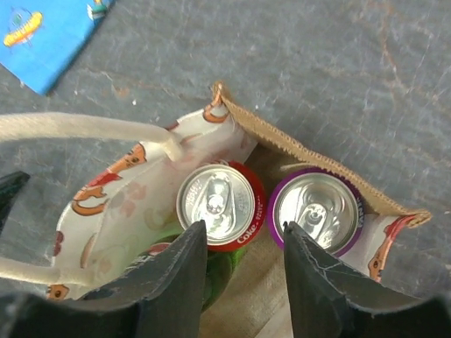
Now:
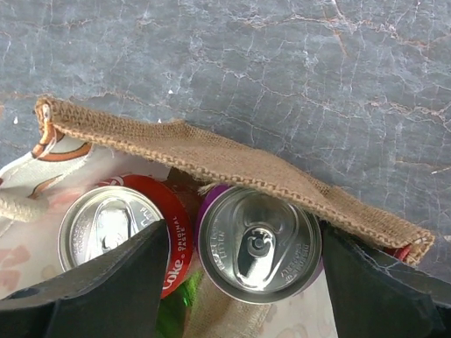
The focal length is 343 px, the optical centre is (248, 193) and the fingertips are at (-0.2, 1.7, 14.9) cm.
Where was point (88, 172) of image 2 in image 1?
[212, 139]
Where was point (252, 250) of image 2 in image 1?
[309, 219]
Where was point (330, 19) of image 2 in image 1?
[389, 81]
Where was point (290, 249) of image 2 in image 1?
[334, 223]
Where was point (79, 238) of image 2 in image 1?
[191, 194]
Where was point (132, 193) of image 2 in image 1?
[234, 173]
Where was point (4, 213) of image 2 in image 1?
[168, 148]
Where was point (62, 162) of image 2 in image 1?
[209, 123]
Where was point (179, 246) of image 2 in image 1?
[257, 216]
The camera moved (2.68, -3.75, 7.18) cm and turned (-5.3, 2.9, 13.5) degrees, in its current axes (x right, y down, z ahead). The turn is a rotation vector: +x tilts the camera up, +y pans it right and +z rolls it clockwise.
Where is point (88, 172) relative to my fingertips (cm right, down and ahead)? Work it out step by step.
In image 1: (212, 139)
Lens distortion: small
With the camera's turn undone = (212, 139) rotated by (5.3, -2.9, -13.5) degrees = (178, 118)
Parallax in x = 178 − 88 = 90 px
Pixels from centre = 178 − 248 = -70 px
Depth = (focal length × move right − pixels from centre × move ahead) / parallax = (343 × 2.68 − (-70) × 7.18) / 90 = (919.24 − (-502.6)) / 90 = 1421.84 / 90 = 15.8 cm
Right of the camera = (x − centre x) × depth / focal length = (88 − 248) × 15.8 / 343 = -7.4 cm
Down from the camera = (y − centre y) × depth / focal length = (172 − 193) × 15.8 / 343 = -1.0 cm
From the fingertips = (right, down, depth) − fingertips = (-7.4, -1.0, 15.8) − (-0.2, 1.7, 14.9) = (-7.2, -2.7, 0.9) cm
Would the fingertips close on that exact spot? no
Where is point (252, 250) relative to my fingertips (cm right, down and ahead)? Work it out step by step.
In image 1: (309, 219)
Lens distortion: small
With the camera's turn undone = (309, 219) rotated by (5.3, -2.9, -13.5) degrees = (292, 175)
Parallax in y = 175 − 250 = -75 px
Pixels from centre = 175 − 193 = -18 px
Depth = (focal length × move down − pixels from centre × move ahead) / parallax = (343 × (-3.75) − (-18) × 7.18) / (-75) = (-1286.25 − (-129.24)) / (-75) = -1157.01 / (-75) = 15.4 cm
Right of the camera = (x − centre x) × depth / focal length = (252 − 248) × 15.4 / 343 = 0.2 cm
Down from the camera = (y − centre y) × depth / focal length = (250 − 193) × 15.4 / 343 = 2.6 cm
From the fingertips = (right, down, depth) − fingertips = (0.2, 2.6, 15.4) − (-0.2, 1.7, 14.9) = (0.4, 0.9, 0.5) cm
Would the fingertips close on that exact spot? yes
